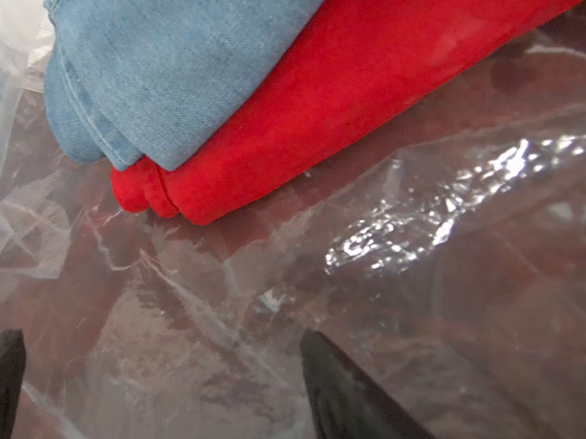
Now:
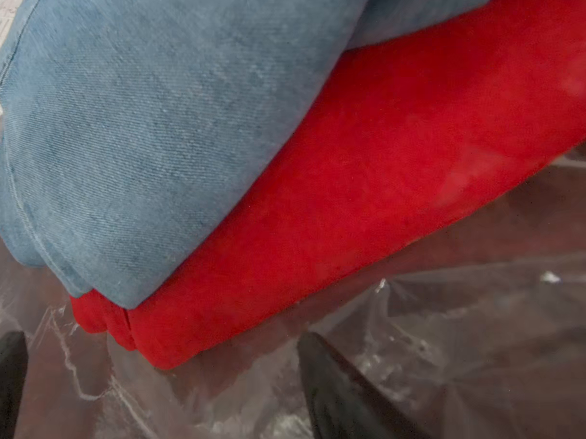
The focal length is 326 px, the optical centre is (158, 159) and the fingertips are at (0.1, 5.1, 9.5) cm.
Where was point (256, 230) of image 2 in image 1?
[281, 97]
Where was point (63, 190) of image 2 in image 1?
[120, 69]
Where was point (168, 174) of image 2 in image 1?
[215, 41]
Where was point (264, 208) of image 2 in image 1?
[289, 78]
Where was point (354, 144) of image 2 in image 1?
[366, 20]
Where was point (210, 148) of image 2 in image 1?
[251, 17]
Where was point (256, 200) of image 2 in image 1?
[283, 72]
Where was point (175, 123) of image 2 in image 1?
out of view
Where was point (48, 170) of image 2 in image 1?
[105, 57]
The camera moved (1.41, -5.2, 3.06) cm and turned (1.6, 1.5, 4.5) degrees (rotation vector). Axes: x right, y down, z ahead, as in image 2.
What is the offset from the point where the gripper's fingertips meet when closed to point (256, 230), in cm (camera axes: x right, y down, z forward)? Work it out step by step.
In image 1: (281, 97)
Lens distortion: small
Without the rotation = (281, 97) rotated by (-1.6, -1.5, -4.5) degrees = (266, 98)
Disparity in y = 98 - 230 = -132 px
Pixels from centre = 98 - 159 = -61 px
Depth = (focal length × move down - pixels from centre × move ahead) / disparity = (326 × (-5.2) - (-61) × 3.06) / (-132) = (-1695.2 - (-186.66)) / (-132) = -1508.54 / (-132) = 11.4 cm
Right of the camera ≈ 3.4 cm
Down from the camera ≈ 2.3 cm
Offset = (right, down, depth) - fingertips = (3.4, 2.3, 11.4) - (0.1, 5.1, 9.5) = (3.3, -2.8, 1.9) cm
Between the fingers? no
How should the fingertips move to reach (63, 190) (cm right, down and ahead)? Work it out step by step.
In image 1: (120, 69)
Lens distortion: small, but non-square pixels can throw off triangulation
Depth ≈ 14.9 cm
Right of the camera = (x - centre x) × depth / focal length = (63 - 158) × 14.9 / 326 = -4.3 cm
Down from the camera = (y - centre y) × depth / focal length = (190 - 159) × 14.9 / 326 = 1.4 cm
Offset = (right, down, depth) - fingertips = (-4.3, 1.4, 14.9) - (0.1, 5.1, 9.5) = (-4.4, -3.7, 5.4) cm
Between the fingers? no
